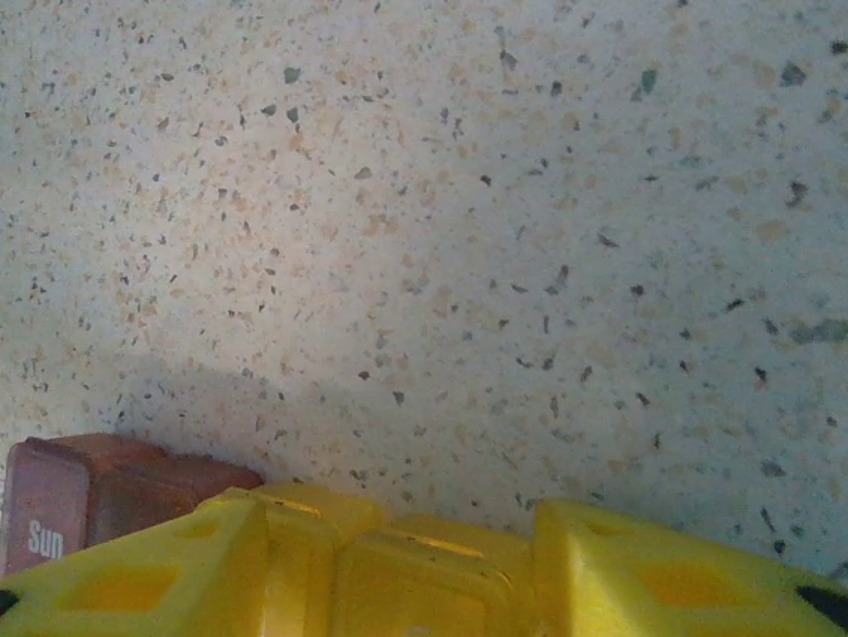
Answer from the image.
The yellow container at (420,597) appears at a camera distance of 3 inches.
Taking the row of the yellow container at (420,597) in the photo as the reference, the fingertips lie above it.
